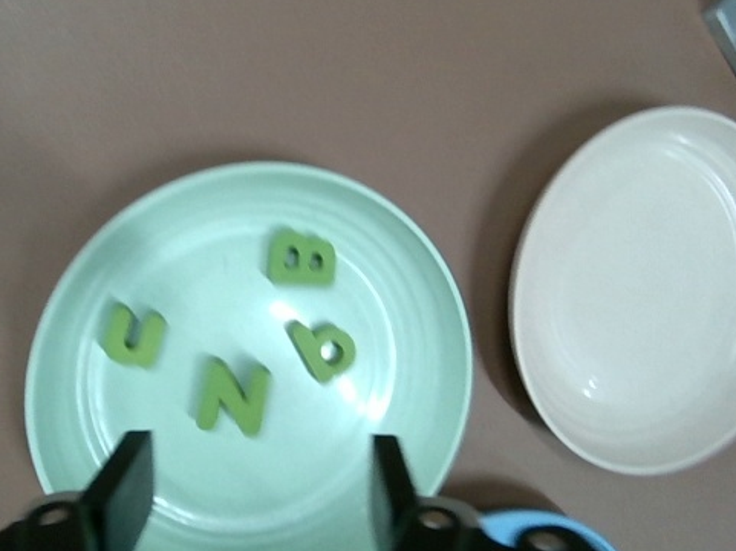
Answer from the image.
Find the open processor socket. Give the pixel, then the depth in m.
no open processor socket in view
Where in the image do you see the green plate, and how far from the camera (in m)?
(x=407, y=265), 0.282 metres
